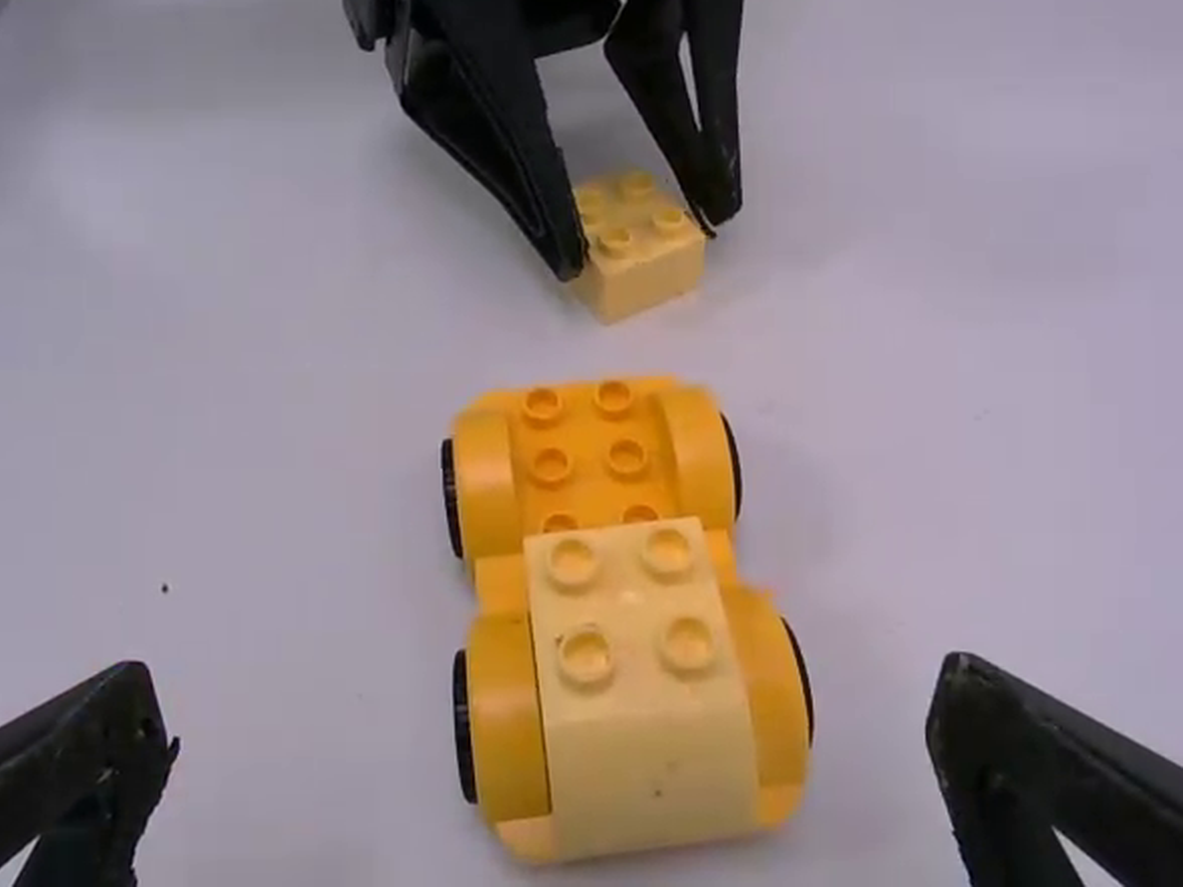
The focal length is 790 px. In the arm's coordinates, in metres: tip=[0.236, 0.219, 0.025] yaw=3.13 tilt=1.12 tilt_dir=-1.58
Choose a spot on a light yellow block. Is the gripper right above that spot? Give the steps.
Light yellow block: pixel (650, 706)
Where the gripper would land: (550, 768)
Gap right in the picture ≈ 0.016 m
Gap up in the picture ≈ 0.008 m
Picture right, in the arm's axes = (cos(yaw), sin(yaw)) = (cos(3.13), sin(3.13)) = (-1.000, 0.012)
Picture up, in the arm's axes = (-sin(yaw), cos(yaw)) = (-0.012, -1.000)
Move = gap right × picture right + gap up × picture up = 0.016 × (-1.000, 0.012) + 0.008 × (-0.012, -1.000) = (-0.016, -0.008) m
New position = tip + move = (0.236, 0.219) + (-0.016, -0.008) = (0.220, 0.211) m
Length of the move = √((-0.016)² + (-0.008)²) = 0.018 m
Lined up (within 0.02 m)? 0.018 < 0.02, so yes
